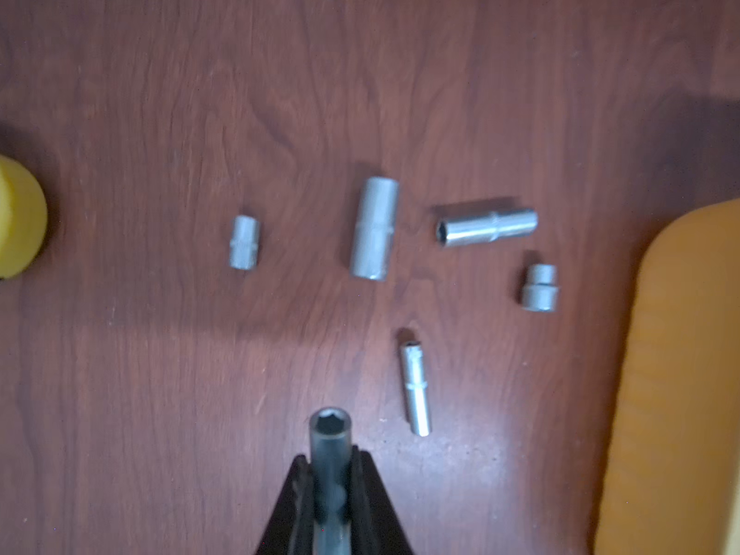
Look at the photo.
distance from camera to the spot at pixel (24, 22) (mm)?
136
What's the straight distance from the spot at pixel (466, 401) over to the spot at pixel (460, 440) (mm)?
21
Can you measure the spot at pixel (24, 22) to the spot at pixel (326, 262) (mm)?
184
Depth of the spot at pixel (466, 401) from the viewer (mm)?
183
